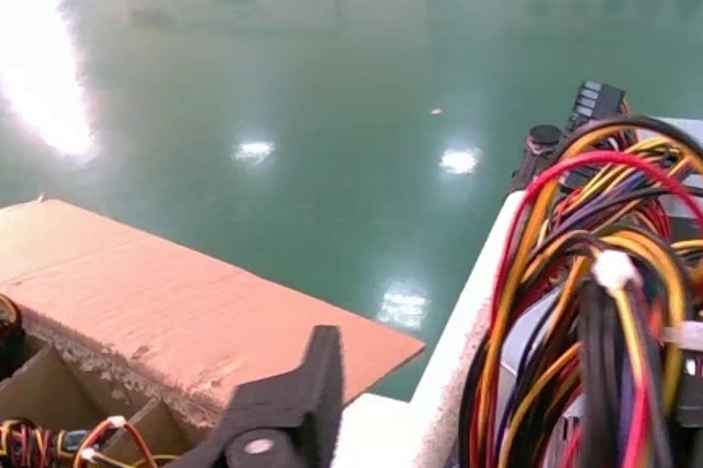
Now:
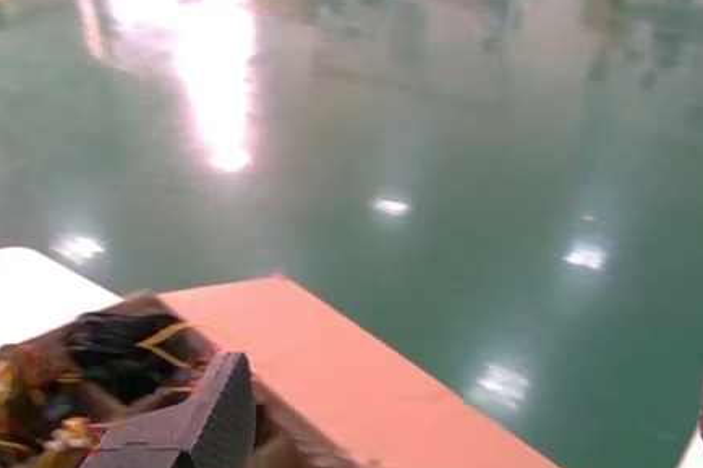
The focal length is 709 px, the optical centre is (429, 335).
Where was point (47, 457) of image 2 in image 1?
out of view
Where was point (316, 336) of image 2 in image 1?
[87, 245]
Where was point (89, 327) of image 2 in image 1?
out of view
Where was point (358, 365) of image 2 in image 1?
[135, 263]
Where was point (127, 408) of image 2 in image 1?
out of view
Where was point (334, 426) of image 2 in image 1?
[98, 325]
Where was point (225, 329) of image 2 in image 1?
out of view
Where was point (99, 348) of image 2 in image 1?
out of view
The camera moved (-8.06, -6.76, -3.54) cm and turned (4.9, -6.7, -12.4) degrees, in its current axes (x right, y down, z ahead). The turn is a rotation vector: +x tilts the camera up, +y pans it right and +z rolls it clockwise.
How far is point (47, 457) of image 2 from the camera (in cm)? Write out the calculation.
Same point in image 1: out of view, so can't triangulate
Depth by eye ~ 43.9 cm
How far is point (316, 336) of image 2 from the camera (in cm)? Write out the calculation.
Same point in image 1: (87, 245)
Lens distortion: small
Corrected for the turn = (87, 245) rotated by (-4.9, 6.7, 12.4) degrees = (206, 250)
Disparity in x = 206 - 316 = -110 px
Pixels from centre = 206 - 429 = -223 px
Depth = (focal length * move right - pixels from centre * move ahead) / disparity = (709 * (-8.06) - (-223) * (-3.54)) / (-110) = (-5714.54 - 789.42) / (-110) = -6503.96 / (-110) = 59.1 cm
